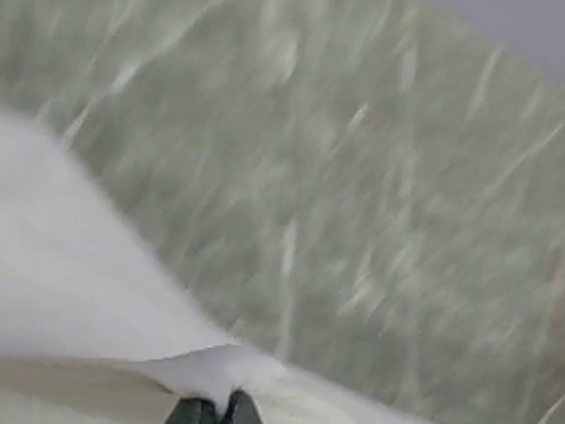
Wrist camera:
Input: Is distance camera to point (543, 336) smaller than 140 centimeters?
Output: yes
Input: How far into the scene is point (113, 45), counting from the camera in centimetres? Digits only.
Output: 39.6
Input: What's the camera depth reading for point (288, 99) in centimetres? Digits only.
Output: 46.3
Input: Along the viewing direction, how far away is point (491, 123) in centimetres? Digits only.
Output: 57.9
